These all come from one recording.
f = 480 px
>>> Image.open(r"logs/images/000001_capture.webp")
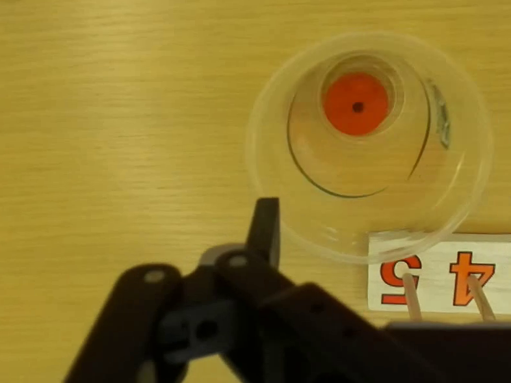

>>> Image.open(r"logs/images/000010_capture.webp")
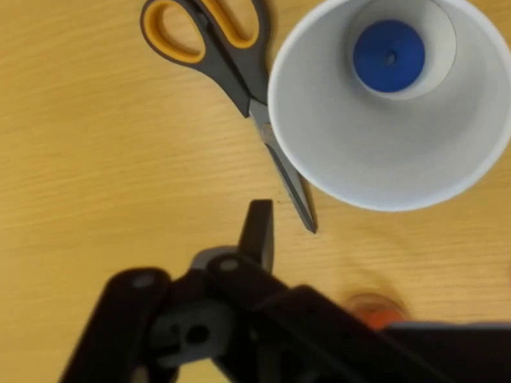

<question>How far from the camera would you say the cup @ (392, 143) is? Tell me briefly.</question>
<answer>It's about 224 mm away.</answer>
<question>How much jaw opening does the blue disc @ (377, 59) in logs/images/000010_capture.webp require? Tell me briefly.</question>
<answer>I'd put it at 40 mm.</answer>
